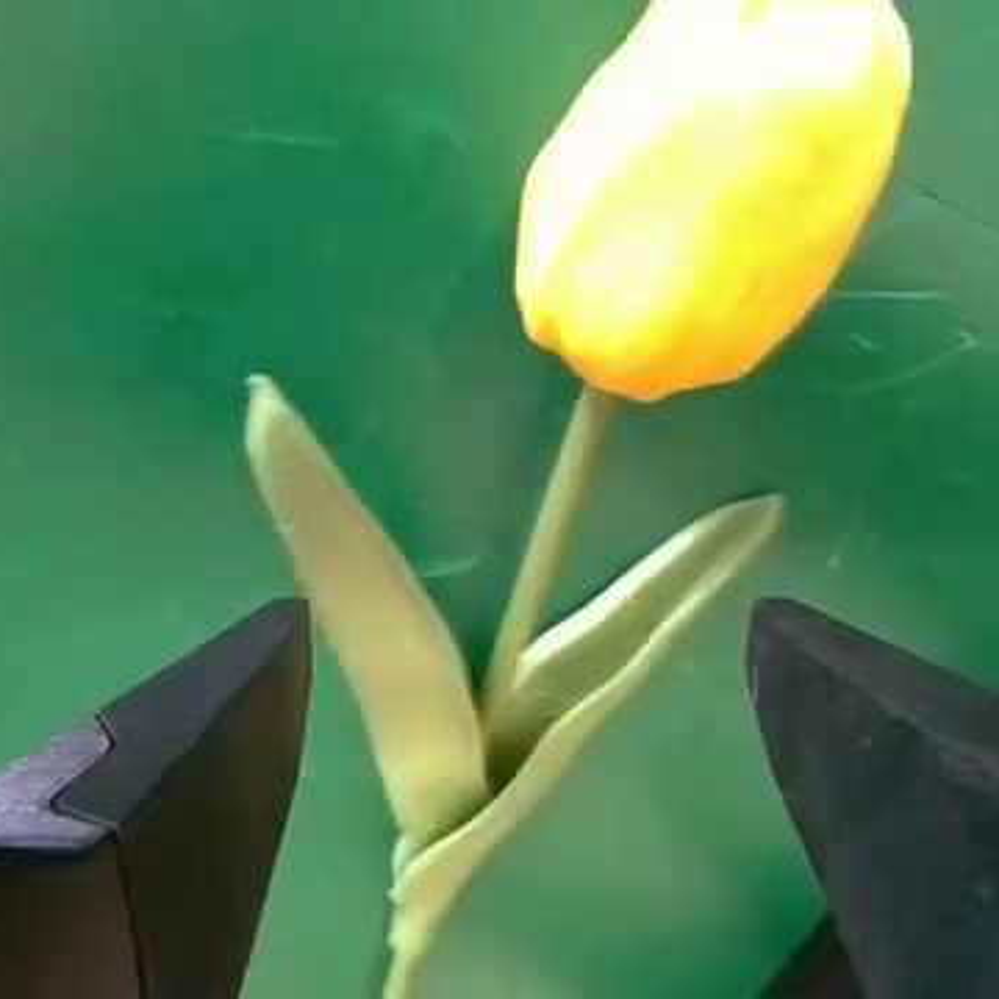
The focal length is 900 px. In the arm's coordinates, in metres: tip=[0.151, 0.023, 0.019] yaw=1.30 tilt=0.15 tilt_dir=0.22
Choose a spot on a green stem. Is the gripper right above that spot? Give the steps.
Green stem: pixel (586, 428)
Where the gripper would land: (519, 503)
Gap right in the image ≈ 0.010 m
Gap up in the image ≈ 0.012 m
Image right, in the arm's axes = (cos(yaw), sin(yaw)) = (cos(1.30), sin(1.30)) = (0.267, 0.964)
Image up, in the arm's axes = (-sin(yaw), cos(yaw)) = (-0.964, 0.267)
Move = gap right * image right + gap up * image up = 0.010 * (0.267, 0.964) + 0.012 * (-0.964, 0.267) = (-0.009, 0.013) m
Goal = tip + move = (0.151, 0.023) + (-0.009, 0.013) = (0.142, 0.036) m
Length of the move = sqrt((-0.009)^2 + 0.013^2) = 0.016 m
Lined up (within 0.02 m)? 0.016 < 0.02, so yes
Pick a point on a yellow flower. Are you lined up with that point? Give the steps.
Yellow flower: pixel (709, 170)
Where the gripper would land: (519, 503)
Gap right in the image ≈ 0.014 m
Gap up in the image ≈ 0.054 m
Image right, in the arm's axes = (cos(yaw), sin(yaw)) = (cos(1.30), sin(1.30)) = (0.267, 0.964)
Image up, in the arm's axes = (-sin(yaw), cos(yaw)) = (-0.964, 0.267)
Move = gap right * image right + gap up * image up = 0.014 * (0.267, 0.964) + 0.054 * (-0.964, 0.267) = (-0.048, 0.028) m
Goal = tip + move = (0.151, 0.023) + (-0.048, 0.028) = (0.103, 0.051) m
Length of the move = sqrt((-0.048)^2 + 0.028^2) = 0.056 m
Lined up (within 0.02 m)? 0.056 >= 0.02, so no
